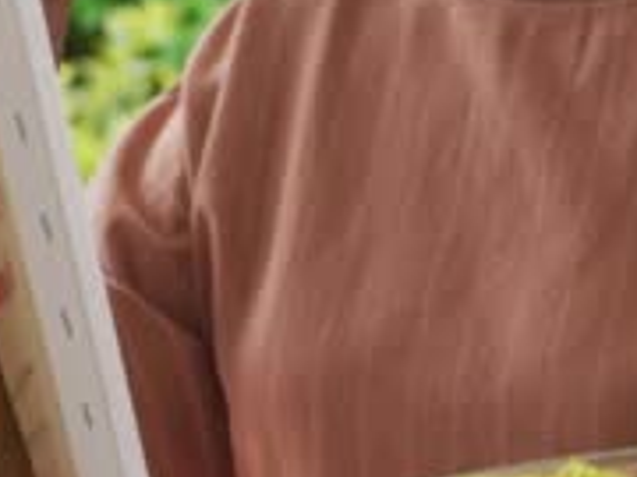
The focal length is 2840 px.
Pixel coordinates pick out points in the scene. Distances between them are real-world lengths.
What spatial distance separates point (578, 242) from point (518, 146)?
10 centimetres

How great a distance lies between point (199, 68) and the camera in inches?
79.0

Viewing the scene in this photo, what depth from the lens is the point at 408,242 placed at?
1.87m

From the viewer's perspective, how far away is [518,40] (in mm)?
1905

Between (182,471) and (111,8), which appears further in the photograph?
(111,8)

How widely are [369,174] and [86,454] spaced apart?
602mm

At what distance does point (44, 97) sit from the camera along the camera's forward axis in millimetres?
1302

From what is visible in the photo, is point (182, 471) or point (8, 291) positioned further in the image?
point (182, 471)

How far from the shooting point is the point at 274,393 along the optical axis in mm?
1868

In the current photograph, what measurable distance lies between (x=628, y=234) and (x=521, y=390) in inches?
4.8

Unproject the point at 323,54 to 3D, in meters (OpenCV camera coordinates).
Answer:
(0.00, -0.13, 1.95)

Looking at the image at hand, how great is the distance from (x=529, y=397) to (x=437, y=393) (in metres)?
0.06

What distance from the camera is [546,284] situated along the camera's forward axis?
1.81m

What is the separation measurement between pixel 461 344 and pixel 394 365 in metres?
0.05

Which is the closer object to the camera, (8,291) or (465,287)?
(8,291)

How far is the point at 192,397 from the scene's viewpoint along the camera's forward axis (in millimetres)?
1940

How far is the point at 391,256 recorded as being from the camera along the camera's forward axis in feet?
6.14

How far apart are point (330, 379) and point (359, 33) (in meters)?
0.27

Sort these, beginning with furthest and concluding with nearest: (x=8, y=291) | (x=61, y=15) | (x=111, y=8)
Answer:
1. (x=111, y=8)
2. (x=61, y=15)
3. (x=8, y=291)

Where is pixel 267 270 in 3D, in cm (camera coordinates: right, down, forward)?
(-3, 2, 191)

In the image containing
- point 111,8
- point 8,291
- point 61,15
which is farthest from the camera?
point 111,8

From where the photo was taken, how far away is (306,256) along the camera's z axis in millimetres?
1891

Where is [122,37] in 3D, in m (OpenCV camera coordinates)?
(-0.34, -0.35, 4.90)
